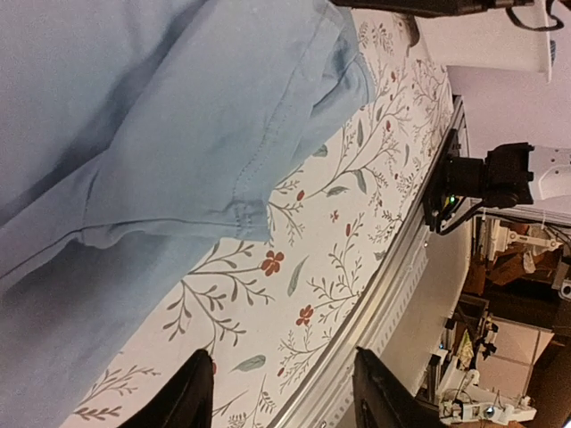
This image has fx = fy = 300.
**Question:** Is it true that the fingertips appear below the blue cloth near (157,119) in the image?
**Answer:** Yes.

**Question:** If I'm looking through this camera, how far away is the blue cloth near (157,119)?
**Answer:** ~4.6 in.

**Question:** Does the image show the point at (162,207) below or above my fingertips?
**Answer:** Above.

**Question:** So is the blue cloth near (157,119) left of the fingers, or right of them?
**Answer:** Left.

